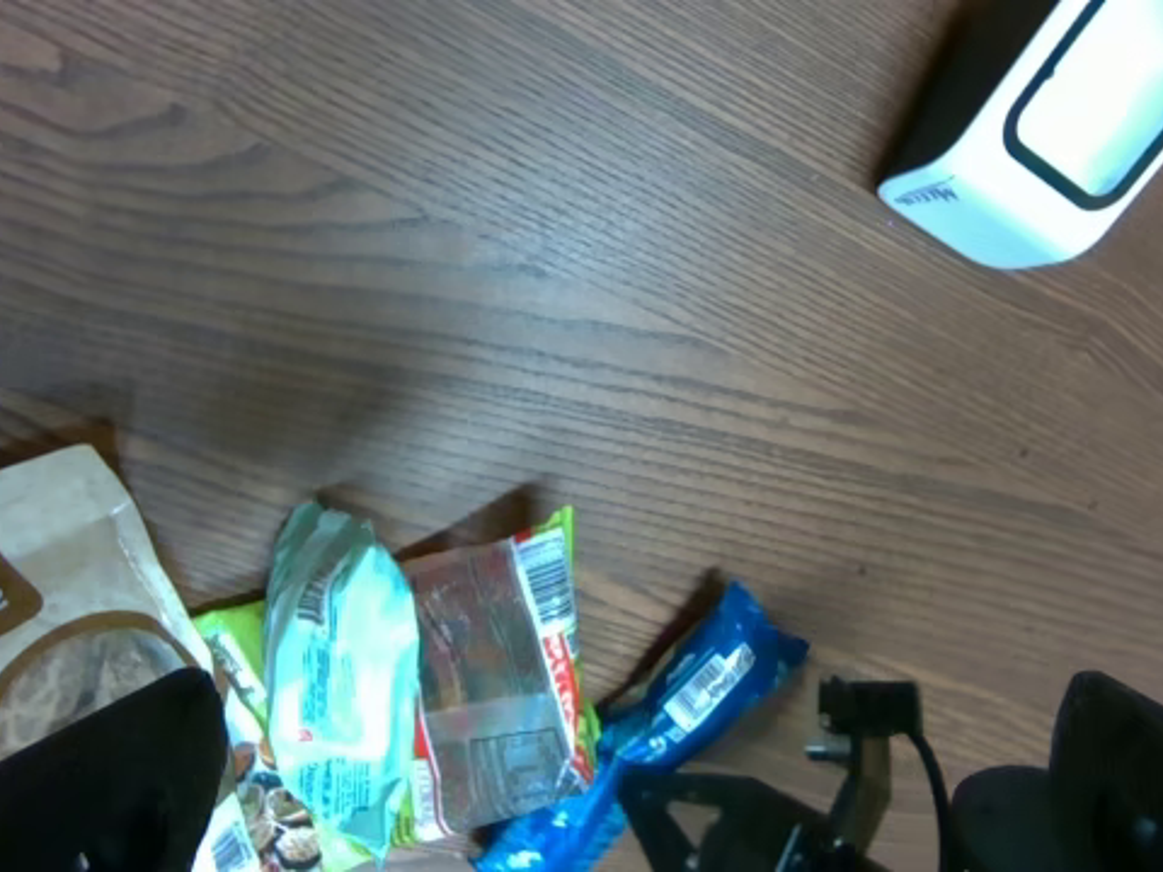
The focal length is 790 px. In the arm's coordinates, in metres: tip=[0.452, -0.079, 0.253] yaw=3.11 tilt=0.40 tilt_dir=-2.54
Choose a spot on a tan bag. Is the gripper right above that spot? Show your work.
Tan bag: at (18, 616)
Going straight down, the gripper lands at: (426, 389)
Gap right in the image ≈ -0.149 m
Gap up in the image ≈ -0.070 m
Image right, in the arm's axes = (cos(yaw), sin(yaw)) = (cos(3.11), sin(3.11)) = (-1.000, 0.032)
Image up, in the arm's axes = (-sin(yaw), cos(yaw)) = (-0.032, -1.000)
Move = gap right · image right + gap up · image up = -0.149 · (-1.000, 0.032) + (-0.070) · (-0.032, -1.000) = (0.151, 0.065) m
Goal = tip + move = (0.452, -0.079) + (0.151, 0.065) = (0.603, -0.014) m
Distance to move = √(0.151² + 0.065²) = 0.164 m
Lined up (within 0.02 m)? 0.164 ≥ 0.02, so no
